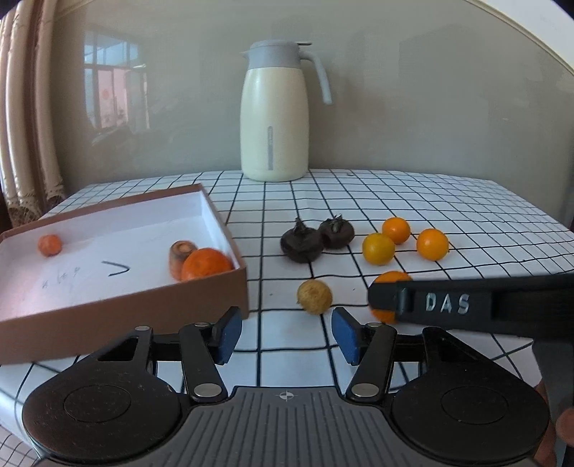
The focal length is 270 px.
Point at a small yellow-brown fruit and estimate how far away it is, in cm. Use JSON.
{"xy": [314, 294], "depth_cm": 18.7}
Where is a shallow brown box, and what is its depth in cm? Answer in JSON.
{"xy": [110, 282], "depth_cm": 21.7}
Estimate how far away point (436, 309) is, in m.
0.09
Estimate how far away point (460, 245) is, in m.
0.29
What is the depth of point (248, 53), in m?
0.39
